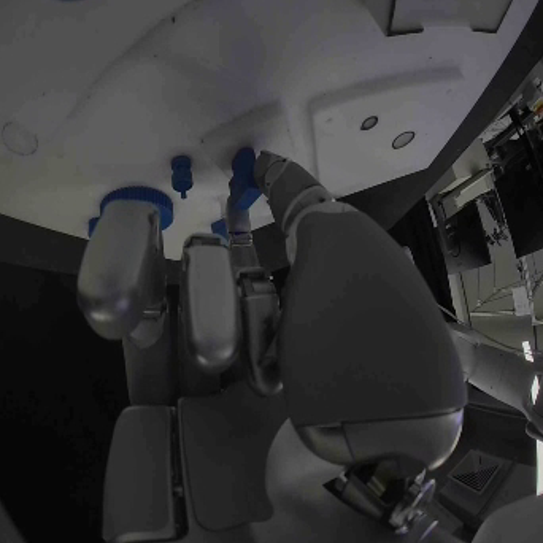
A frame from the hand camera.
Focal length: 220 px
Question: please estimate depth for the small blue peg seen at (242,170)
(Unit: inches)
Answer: 4.9 inches

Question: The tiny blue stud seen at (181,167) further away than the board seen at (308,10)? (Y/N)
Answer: Y

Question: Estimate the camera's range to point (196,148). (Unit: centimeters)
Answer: 12.2 centimeters

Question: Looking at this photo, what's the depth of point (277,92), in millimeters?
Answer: 98 millimeters

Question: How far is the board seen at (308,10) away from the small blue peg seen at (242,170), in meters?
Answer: 0.080 meters

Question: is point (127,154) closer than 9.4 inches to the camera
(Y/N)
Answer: Y

